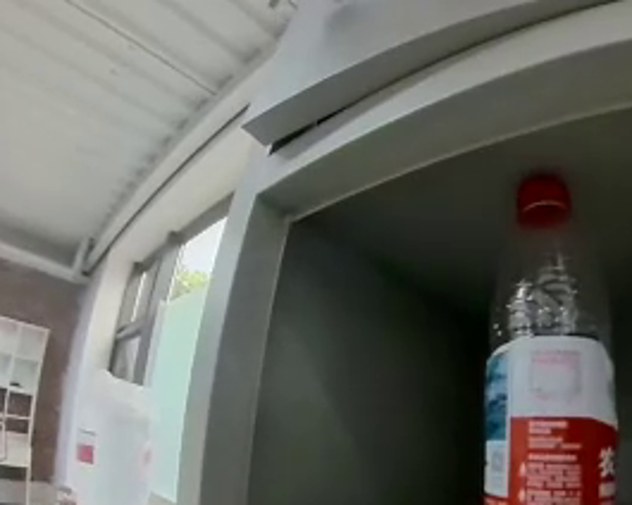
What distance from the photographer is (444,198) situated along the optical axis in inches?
9.24

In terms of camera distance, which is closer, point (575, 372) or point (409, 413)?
point (575, 372)

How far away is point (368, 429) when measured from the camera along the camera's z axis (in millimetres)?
272

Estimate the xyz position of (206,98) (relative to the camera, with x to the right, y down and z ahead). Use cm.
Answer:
(-65.3, -89.4, 220.7)

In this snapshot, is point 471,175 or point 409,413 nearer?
point 471,175

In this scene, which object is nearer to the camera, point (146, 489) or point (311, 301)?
point (311, 301)

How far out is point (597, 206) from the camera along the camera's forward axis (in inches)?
7.64

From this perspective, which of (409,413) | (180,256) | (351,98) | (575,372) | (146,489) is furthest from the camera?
(180,256)

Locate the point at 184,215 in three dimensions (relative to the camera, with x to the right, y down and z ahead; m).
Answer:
(-0.964, -0.288, 2.823)

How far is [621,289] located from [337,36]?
1.086 ft

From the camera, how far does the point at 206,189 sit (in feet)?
8.178

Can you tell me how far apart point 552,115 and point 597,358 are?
106 mm

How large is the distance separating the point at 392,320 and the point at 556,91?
0.246m

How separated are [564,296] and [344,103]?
15.2cm

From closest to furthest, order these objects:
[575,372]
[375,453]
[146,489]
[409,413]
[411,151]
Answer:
[575,372], [411,151], [375,453], [409,413], [146,489]

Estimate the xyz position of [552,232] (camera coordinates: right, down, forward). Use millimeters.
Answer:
(120, -17, 165)

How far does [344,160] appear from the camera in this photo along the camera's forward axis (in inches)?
7.52

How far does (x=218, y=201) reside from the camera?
2.591 meters

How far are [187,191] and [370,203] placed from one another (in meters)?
2.470

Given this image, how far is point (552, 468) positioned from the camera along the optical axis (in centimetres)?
10.1

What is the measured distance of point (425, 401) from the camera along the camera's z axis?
1.068 ft

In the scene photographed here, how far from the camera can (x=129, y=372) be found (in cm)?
283.3

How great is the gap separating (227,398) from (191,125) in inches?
91.73
